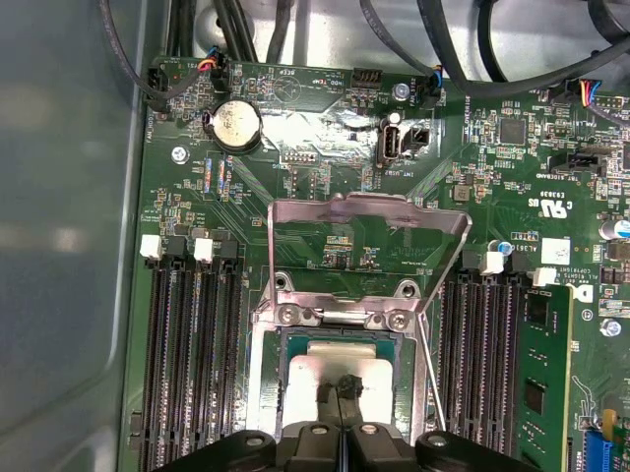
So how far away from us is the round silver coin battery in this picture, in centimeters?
Roughly 16.5 cm
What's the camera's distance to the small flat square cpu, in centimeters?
Roughly 16.0 cm
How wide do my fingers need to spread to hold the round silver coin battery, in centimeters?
Roughly 2.3 cm
